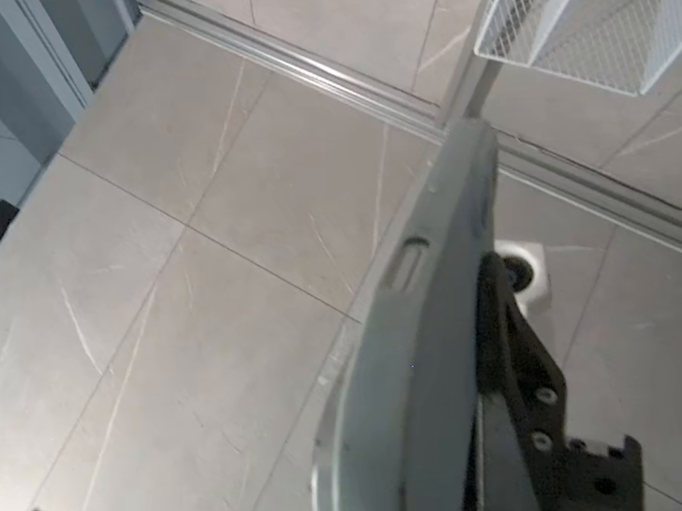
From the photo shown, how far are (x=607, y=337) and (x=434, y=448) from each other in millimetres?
801

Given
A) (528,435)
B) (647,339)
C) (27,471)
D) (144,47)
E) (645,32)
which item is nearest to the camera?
(528,435)

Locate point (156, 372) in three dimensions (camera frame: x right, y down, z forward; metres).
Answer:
(-0.251, 0.148, 0.827)

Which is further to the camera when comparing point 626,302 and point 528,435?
point 626,302

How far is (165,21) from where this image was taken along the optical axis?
96.1cm

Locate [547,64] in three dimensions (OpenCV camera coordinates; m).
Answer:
(0.162, -0.150, 0.557)

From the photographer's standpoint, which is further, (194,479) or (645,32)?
(194,479)

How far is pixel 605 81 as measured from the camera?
554 millimetres

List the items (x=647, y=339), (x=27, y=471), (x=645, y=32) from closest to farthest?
(x=645, y=32) < (x=27, y=471) < (x=647, y=339)

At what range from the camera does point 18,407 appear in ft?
2.627

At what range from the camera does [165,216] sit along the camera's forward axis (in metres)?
0.881

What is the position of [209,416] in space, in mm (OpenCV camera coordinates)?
(-177, 195, 820)

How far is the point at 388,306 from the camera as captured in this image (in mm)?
129

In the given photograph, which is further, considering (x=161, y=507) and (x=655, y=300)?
(x=655, y=300)

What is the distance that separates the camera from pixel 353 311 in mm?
866

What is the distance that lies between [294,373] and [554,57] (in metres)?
0.473

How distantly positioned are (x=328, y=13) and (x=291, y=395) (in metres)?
0.470

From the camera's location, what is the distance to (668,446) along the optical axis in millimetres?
849

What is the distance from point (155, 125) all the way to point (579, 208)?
1.965 ft

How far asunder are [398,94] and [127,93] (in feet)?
1.351

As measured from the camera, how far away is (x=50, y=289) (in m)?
0.844

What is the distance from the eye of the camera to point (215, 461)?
31.78 inches

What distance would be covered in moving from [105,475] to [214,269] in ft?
0.946
